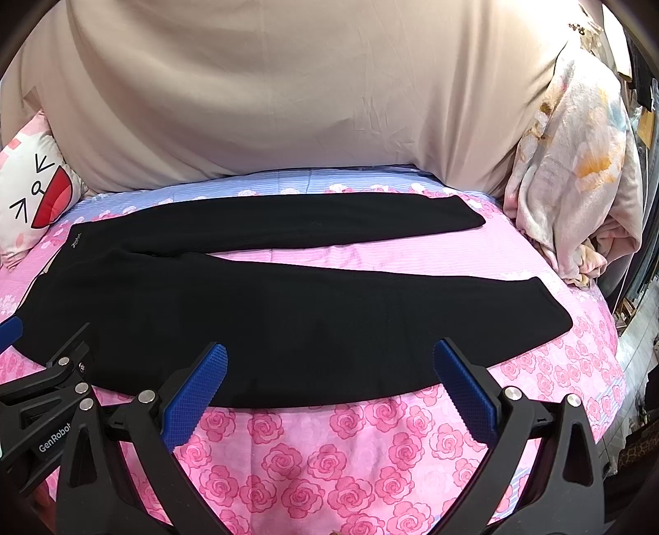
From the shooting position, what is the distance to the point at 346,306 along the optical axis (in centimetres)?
27.1

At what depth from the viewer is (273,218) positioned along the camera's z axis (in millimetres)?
405

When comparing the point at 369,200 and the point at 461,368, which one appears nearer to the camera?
the point at 461,368

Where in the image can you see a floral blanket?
(576, 173)

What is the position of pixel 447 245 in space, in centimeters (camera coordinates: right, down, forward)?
(20.0, -3.9, 38.1)

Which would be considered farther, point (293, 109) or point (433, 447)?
point (293, 109)

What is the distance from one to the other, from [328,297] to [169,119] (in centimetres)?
46.8

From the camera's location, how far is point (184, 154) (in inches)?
18.14

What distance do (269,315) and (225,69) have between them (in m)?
0.424

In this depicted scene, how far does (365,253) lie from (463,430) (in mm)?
262

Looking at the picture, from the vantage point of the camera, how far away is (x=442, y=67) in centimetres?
35.5

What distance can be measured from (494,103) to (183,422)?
0.706 meters

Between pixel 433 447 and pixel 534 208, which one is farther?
pixel 534 208

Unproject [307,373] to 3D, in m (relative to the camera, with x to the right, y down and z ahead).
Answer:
(-0.017, 0.091, 0.209)

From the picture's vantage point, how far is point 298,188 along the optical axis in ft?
1.698

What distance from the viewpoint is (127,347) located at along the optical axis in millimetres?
201

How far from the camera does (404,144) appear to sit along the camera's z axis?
50.7 cm

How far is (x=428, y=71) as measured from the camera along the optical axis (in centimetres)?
36.2
